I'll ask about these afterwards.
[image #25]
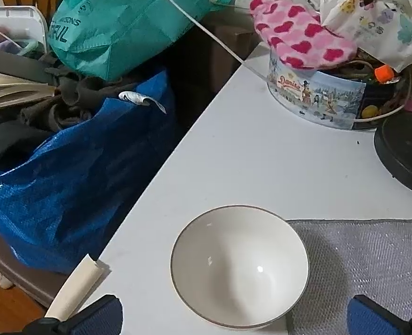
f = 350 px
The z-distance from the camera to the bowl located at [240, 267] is 0.327 meters.
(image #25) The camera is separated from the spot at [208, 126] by 0.495 meters.
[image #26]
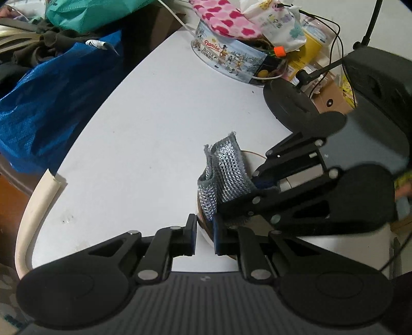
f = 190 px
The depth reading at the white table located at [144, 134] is 0.238 meters.
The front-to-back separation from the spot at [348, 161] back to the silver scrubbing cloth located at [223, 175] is 0.054 meters.
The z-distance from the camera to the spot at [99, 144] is 0.210 meters.
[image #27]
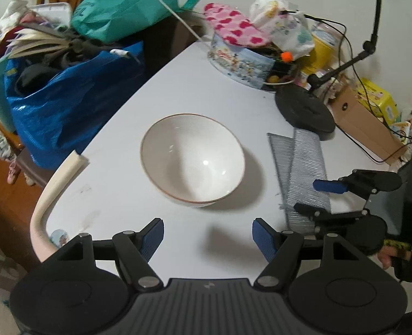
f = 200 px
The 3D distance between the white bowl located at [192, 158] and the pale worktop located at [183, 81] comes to 0.200 meters.
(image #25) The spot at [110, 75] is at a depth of 0.532 meters.
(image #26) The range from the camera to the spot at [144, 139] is 0.234 meters.
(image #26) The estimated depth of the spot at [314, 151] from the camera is 0.132 meters.
